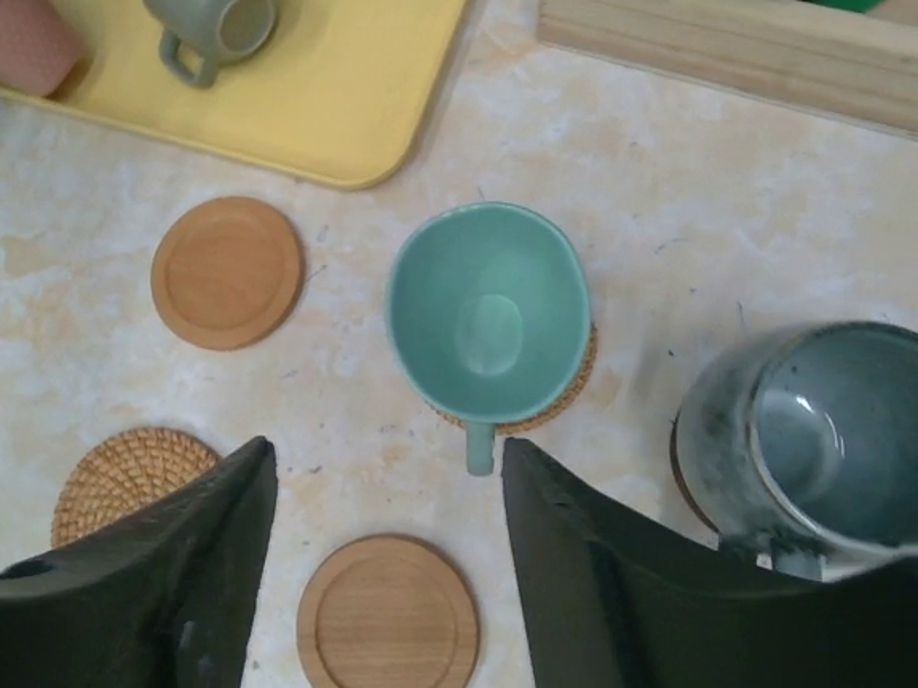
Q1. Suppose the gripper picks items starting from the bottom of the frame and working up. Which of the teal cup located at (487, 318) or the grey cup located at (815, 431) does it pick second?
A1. the teal cup

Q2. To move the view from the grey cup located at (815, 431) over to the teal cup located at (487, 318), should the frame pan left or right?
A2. left

